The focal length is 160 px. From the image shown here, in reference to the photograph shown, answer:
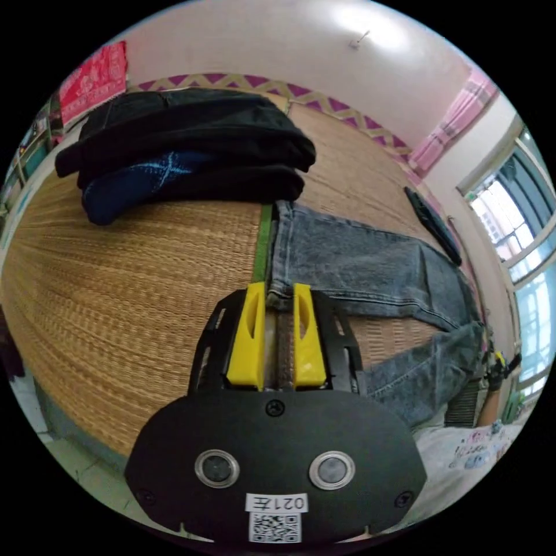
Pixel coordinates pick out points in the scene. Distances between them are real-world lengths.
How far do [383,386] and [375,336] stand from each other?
9.4 cm

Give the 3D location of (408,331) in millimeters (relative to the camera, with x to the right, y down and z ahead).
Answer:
(293, 110, 295)

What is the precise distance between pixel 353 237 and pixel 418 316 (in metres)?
0.264

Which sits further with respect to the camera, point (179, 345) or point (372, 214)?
point (372, 214)

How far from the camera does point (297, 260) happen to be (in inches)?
10.21

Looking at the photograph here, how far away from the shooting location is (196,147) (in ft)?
0.593

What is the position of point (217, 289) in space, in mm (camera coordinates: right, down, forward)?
(-83, 8, 207)

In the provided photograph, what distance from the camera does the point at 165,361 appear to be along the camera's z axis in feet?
0.499

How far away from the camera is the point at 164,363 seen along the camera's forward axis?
0.494ft

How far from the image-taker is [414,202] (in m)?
0.621

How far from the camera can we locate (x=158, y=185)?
0.183 meters

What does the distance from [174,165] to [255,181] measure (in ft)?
0.464

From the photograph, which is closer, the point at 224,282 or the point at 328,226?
the point at 224,282

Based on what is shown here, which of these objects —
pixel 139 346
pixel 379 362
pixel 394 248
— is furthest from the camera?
pixel 394 248

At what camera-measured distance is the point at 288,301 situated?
8.64 inches

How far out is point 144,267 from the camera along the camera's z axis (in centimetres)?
18.1

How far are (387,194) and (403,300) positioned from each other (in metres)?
0.514

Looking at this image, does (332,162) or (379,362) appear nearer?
(379,362)

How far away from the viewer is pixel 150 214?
208 millimetres

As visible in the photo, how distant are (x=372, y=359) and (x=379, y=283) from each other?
157 millimetres

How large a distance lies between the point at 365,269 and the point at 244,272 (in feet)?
0.782

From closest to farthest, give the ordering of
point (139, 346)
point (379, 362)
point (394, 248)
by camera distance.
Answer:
point (139, 346), point (379, 362), point (394, 248)

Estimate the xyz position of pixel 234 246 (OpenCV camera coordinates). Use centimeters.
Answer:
(-7.0, -5.6, 23.8)
